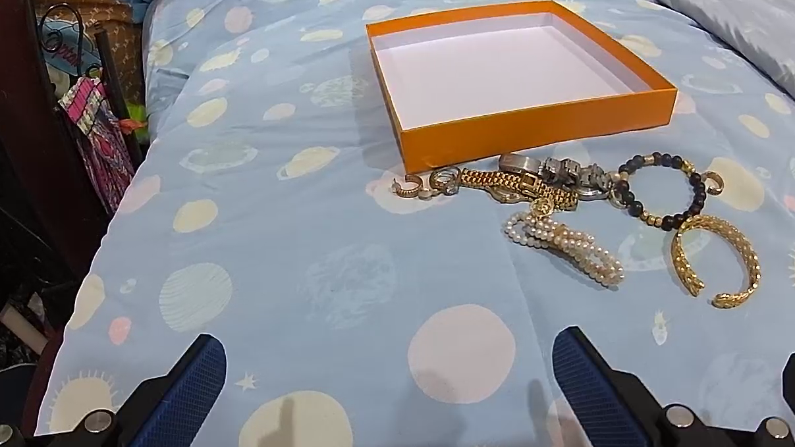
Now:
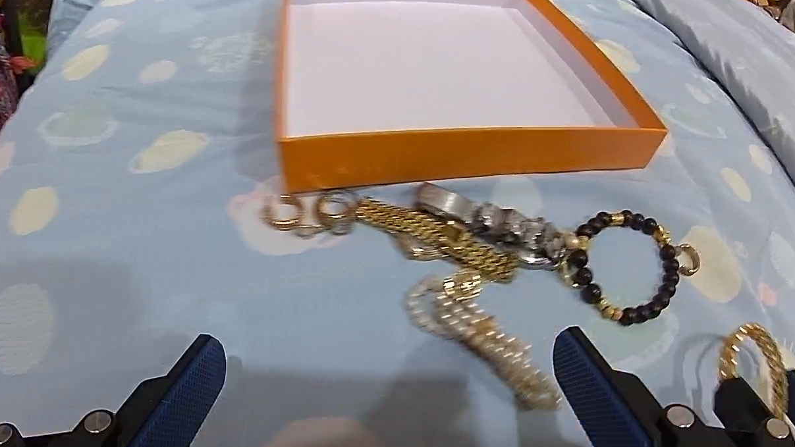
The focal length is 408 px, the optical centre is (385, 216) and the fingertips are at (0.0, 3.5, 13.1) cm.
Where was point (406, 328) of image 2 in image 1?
[507, 245]
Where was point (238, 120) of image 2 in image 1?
[359, 135]
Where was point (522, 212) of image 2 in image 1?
[576, 161]
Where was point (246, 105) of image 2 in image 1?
[361, 125]
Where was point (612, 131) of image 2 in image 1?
[634, 96]
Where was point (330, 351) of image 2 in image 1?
[456, 265]
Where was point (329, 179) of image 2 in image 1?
[437, 159]
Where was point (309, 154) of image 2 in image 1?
[422, 140]
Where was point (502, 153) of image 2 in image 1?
[557, 125]
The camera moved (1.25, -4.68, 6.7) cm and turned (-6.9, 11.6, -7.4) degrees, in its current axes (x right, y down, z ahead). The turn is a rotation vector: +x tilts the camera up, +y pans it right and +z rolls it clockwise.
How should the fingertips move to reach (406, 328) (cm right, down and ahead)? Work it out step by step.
Match in image 1: (507, 245)
Lens distortion: small
Corrected for the turn = (507, 245) rotated by (6.9, -11.6, 7.4) degrees = (420, 205)
Shift in y = 205 - 328 = -123 px
Pixels from centre = 205 - 216 = -11 px
Depth = (focal length * move down - pixels from centre * move ahead) / shift = (408 * (-4.68) - (-11) * 6.7) / (-123) = (-1909.44 - (-73.7)) / (-123) = -1835.74 / (-123) = 14.9 cm
Right of the camera: about 0.8 cm
Down from the camera: about 4.3 cm
From the fingertips = (right, down, depth) - fingertips = (0.8, 4.3, 14.9) - (0.0, 3.5, 13.1) = (0.8, 0.8, 1.8) cm
Between the fingers? no
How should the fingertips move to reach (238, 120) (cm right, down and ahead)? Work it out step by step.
Match in image 1: (359, 135)
Lens distortion: too large to triangulate
Depth by eye: about 20.7 cm
Right of the camera: about -7.9 cm
Down from the camera: about -5.2 cm
From the fingertips = (right, down, depth) - fingertips = (-7.9, -5.2, 20.7) - (0.0, 3.5, 13.1) = (-7.9, -8.7, 7.6) cm
Between the fingers? no
